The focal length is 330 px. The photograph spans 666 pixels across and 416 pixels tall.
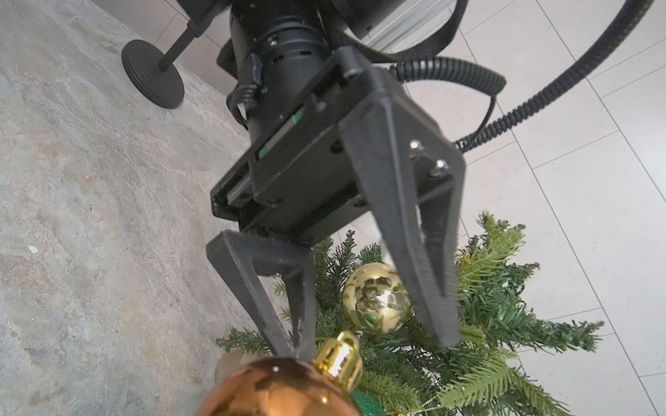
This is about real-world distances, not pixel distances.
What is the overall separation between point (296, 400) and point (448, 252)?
0.306 feet

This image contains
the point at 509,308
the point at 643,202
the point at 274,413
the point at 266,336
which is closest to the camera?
the point at 274,413

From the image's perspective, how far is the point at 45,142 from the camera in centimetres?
35.1

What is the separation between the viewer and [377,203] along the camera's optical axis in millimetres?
124

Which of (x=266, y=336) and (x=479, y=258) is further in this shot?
(x=479, y=258)

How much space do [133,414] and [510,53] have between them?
0.844 metres

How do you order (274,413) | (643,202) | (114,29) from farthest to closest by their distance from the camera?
1. (643,202)
2. (114,29)
3. (274,413)

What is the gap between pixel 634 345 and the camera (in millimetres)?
557

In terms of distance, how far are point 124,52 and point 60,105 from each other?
0.563 feet

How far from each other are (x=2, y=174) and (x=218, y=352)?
0.328 meters

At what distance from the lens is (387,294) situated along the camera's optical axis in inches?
10.79

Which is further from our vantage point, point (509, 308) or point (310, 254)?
point (509, 308)

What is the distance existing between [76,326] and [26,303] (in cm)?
5.1

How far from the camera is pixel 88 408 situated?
10.85 inches

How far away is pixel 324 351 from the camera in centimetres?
9.0

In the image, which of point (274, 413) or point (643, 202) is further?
point (643, 202)

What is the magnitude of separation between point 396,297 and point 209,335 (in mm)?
302

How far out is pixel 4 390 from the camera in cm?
22.8

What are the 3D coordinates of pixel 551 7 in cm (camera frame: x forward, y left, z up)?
(72.5, -38.8, 33.7)

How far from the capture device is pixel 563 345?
27.6 centimetres

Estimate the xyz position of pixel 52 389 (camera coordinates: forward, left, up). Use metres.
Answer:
(0.258, 0.264, -0.159)

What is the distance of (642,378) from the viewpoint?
0.545 metres

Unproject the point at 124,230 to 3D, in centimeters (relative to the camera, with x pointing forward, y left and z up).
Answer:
(39.5, 27.5, -2.8)
